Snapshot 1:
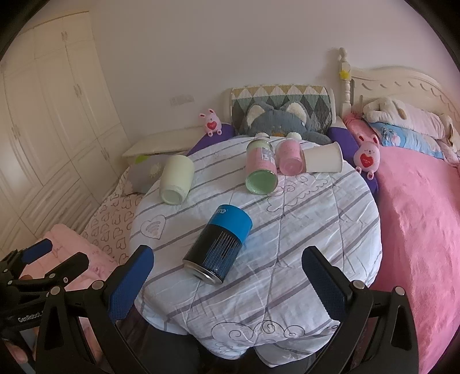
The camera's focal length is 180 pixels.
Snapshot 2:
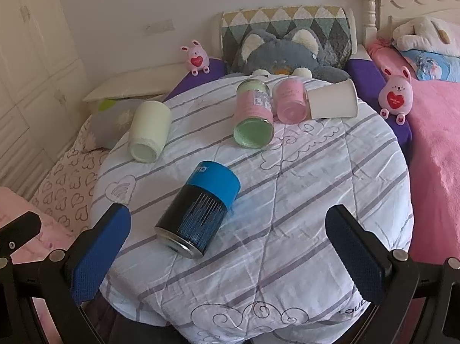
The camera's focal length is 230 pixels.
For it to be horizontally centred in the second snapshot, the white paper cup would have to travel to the right.
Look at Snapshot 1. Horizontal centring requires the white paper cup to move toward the left.
